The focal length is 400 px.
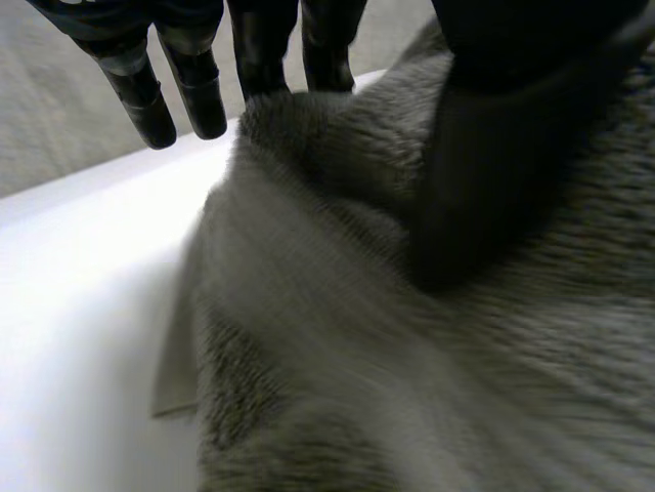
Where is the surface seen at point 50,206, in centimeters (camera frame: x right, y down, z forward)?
(-29.4, -4.5, 42.1)

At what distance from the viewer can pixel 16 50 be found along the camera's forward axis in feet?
1.460

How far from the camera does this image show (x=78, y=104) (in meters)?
0.497

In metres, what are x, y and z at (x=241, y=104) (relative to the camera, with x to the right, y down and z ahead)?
(-0.145, -0.241, 0.664)

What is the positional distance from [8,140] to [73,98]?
0.288 ft

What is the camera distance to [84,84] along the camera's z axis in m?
0.497

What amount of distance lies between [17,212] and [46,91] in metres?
0.160

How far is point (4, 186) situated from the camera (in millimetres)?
460

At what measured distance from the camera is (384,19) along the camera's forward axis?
0.875 metres

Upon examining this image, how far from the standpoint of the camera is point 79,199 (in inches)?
17.01

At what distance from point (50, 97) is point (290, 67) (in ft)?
1.280

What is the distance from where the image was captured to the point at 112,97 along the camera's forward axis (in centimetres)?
52.3

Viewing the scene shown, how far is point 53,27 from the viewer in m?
0.464

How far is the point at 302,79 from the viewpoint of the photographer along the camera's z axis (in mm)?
748

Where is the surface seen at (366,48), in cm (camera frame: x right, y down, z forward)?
(8.3, -43.1, 85.9)

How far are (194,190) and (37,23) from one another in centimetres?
26.7
